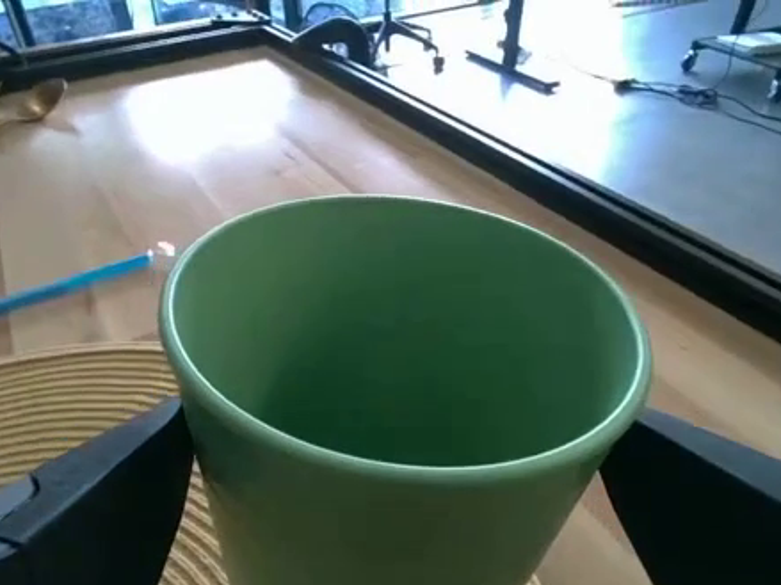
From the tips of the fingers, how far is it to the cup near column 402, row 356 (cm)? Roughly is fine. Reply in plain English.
Straight-line range from the fingertips to the cup near column 402, row 356: 3cm.

